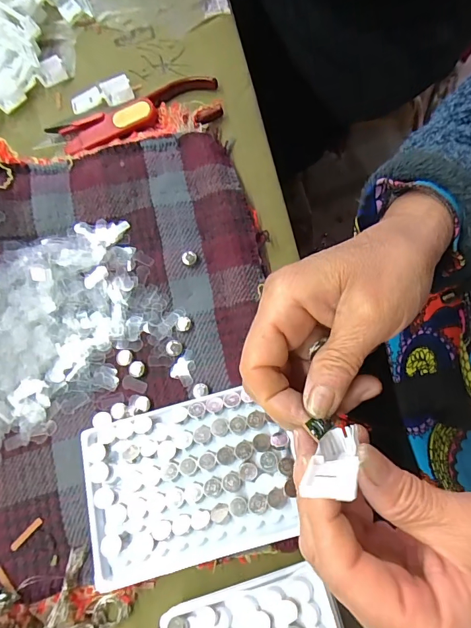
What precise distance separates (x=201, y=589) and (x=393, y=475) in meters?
0.154

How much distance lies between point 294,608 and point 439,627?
0.325ft

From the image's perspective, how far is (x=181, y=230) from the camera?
319 millimetres

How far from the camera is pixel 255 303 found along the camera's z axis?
286mm

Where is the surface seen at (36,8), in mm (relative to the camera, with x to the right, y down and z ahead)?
(-191, -301, 464)

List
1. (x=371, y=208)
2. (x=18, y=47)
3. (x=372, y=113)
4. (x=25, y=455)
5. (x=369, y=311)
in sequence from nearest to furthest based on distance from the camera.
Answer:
(x=369, y=311), (x=371, y=208), (x=25, y=455), (x=18, y=47), (x=372, y=113)

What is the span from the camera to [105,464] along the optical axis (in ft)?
0.834

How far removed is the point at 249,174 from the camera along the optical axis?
1.146 feet

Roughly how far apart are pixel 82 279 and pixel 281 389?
187mm

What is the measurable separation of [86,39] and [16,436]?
39.6cm

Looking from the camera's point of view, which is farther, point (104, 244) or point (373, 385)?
point (104, 244)

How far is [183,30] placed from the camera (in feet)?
1.428

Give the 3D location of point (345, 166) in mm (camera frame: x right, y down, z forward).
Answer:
(348, -440, 1221)

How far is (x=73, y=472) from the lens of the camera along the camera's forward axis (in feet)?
0.859

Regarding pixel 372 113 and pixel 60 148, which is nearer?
pixel 60 148

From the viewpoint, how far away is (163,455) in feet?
0.811

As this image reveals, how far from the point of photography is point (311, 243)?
112.4cm

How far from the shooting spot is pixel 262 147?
361mm

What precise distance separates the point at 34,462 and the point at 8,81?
35.2 centimetres

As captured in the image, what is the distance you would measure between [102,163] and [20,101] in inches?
5.11

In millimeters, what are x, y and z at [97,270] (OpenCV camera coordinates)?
(-94, -29, 309)

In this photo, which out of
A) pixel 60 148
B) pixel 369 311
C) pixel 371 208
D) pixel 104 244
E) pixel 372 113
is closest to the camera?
pixel 369 311

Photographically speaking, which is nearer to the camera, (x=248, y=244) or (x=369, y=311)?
(x=369, y=311)
